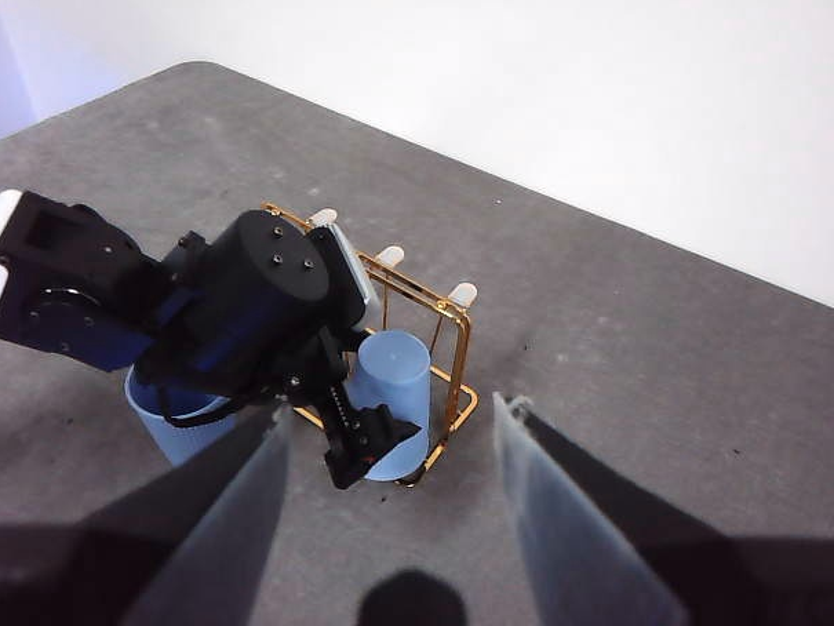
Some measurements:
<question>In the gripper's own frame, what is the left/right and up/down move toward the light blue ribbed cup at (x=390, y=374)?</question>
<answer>1cm to the left and 15cm down</answer>
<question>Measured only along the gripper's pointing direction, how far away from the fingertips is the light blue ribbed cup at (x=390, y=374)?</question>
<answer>roughly 30cm</answer>
